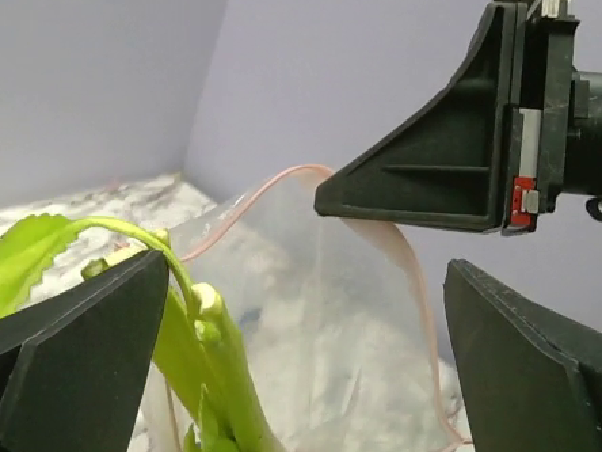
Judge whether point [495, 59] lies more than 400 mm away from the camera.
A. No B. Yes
A.
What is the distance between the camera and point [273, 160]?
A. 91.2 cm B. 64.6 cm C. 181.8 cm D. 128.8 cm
A.
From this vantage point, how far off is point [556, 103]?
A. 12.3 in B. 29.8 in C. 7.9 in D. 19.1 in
C.
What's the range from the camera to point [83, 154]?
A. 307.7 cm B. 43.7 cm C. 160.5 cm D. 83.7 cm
D.
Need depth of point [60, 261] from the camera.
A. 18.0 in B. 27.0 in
B.
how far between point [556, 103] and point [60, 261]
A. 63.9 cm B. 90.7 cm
A.
